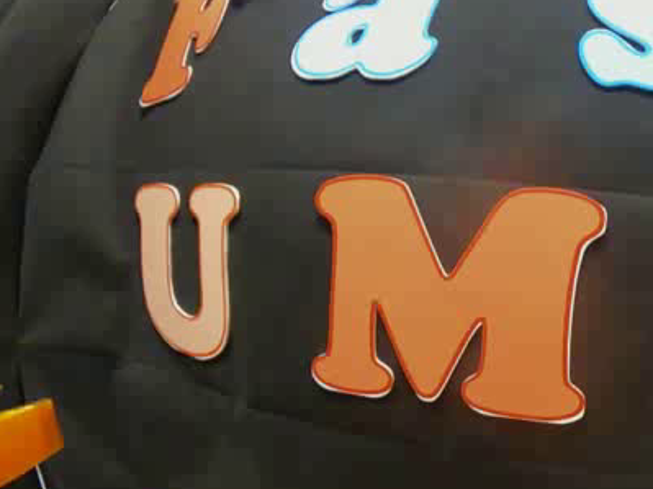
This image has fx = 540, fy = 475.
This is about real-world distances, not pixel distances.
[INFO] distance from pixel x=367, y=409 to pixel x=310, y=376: 97 mm
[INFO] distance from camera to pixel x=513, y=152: 566 mm
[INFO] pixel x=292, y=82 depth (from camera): 755 mm
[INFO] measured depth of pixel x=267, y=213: 749 mm
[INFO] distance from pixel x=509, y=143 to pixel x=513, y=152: 14 mm
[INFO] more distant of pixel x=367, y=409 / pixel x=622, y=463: Pixel x=367, y=409
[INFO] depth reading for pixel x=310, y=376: 716 mm
